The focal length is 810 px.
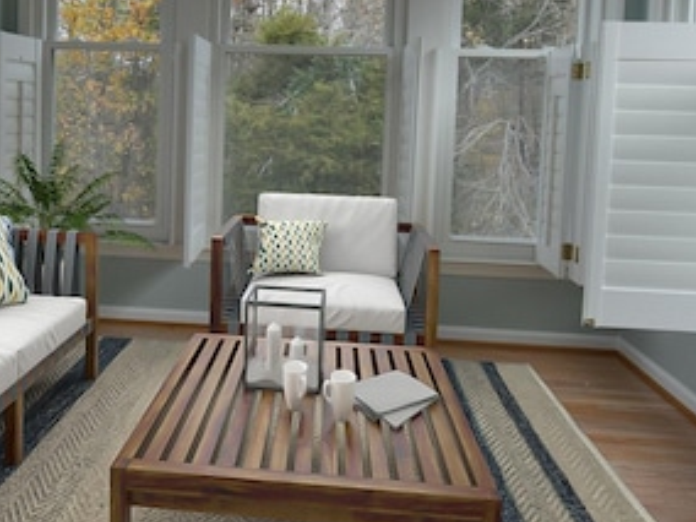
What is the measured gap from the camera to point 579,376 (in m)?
4.06

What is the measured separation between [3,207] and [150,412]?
2.13m

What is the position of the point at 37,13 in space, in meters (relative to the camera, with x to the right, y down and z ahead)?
(-1.71, -1.36, 4.14)

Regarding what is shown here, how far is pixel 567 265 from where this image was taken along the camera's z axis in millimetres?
3820

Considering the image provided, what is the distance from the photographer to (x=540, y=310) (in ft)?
14.7

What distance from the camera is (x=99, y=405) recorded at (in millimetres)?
3164

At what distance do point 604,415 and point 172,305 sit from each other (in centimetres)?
221

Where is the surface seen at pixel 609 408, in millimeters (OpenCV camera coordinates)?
(1064, 595, 3660)

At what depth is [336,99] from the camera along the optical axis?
4280 millimetres

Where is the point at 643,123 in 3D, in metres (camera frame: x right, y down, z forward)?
(0.97, -0.47, 2.84)

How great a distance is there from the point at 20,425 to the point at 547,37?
3.16 meters

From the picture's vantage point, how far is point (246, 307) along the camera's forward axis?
2478 millimetres

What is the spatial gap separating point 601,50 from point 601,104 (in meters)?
0.18

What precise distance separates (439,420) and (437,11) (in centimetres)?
256

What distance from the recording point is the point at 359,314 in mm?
3326

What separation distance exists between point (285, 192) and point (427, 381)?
2017 millimetres

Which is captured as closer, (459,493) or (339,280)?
(459,493)

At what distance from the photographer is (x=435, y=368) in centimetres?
266

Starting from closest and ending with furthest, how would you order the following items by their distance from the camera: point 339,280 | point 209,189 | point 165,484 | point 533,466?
point 165,484
point 533,466
point 339,280
point 209,189

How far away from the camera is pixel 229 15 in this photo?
4.18m

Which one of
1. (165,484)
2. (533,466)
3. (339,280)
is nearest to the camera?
(165,484)

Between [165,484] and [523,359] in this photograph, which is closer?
[165,484]

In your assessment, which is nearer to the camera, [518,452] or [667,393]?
[518,452]
